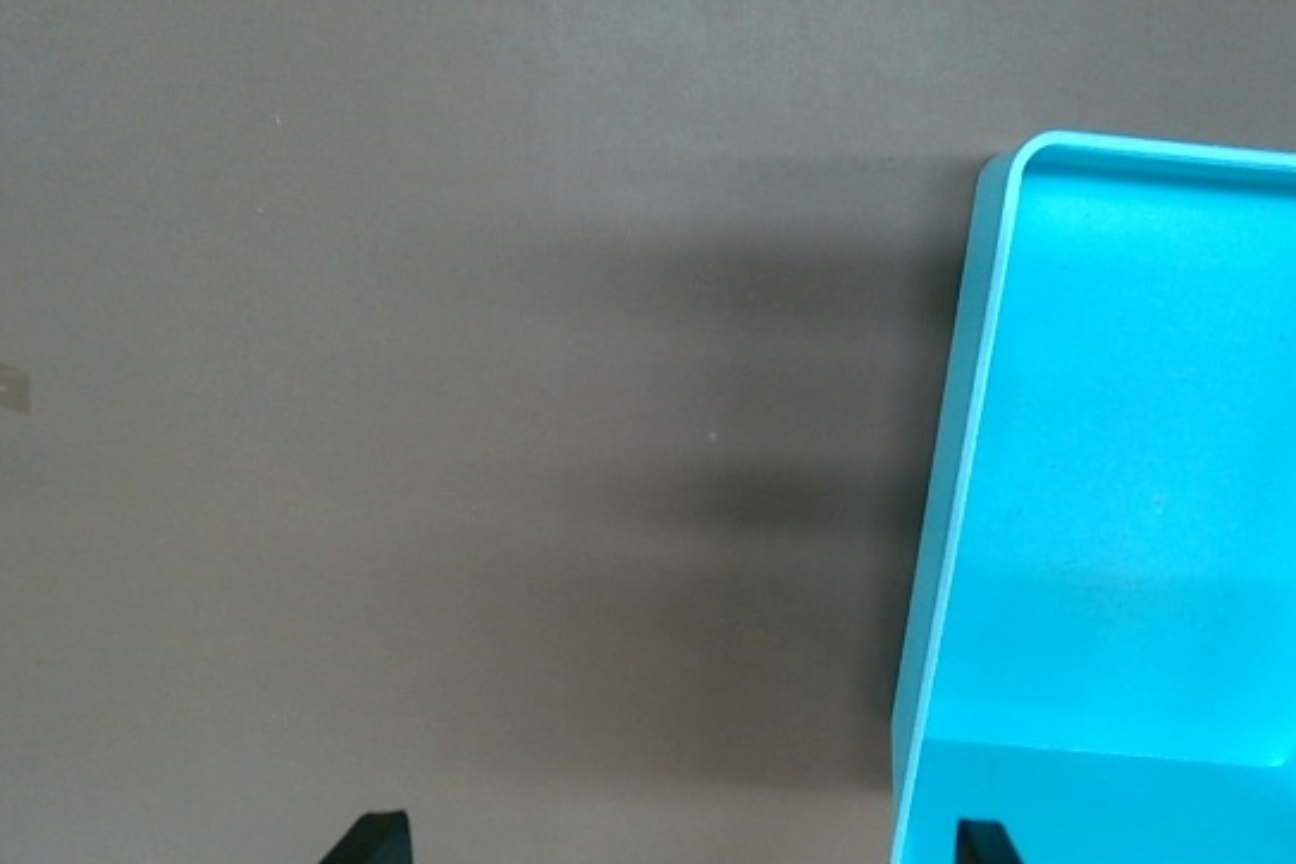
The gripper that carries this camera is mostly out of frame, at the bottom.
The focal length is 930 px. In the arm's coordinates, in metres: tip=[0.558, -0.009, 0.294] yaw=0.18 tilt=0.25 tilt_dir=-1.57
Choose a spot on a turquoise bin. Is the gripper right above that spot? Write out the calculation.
Turquoise bin: at (948, 552)
Going straight down, the gripper lands at: (750, 415)
Offset right in the image ~ 0.081 m
Offset up in the image ~ -0.030 m
Image right, in the arm's axes = (cos(yaw), sin(yaw)) = (cos(0.18), sin(0.18)) = (0.984, 0.179)
Image up, in the arm's axes = (-sin(yaw), cos(yaw)) = (-0.179, 0.984)
Move = offset right * image right + offset up * image up = 0.081 * (0.984, 0.179) + (-0.030) * (-0.179, 0.984) = (0.085, -0.015) m
Target = tip + move = (0.558, -0.009) + (0.085, -0.015) = (0.643, -0.024) m
Distance to move = sqrt(0.085**2 + (-0.015)**2) = 0.086 m
Lined up (within 0.02 m)? 0.086 >= 0.02, so no
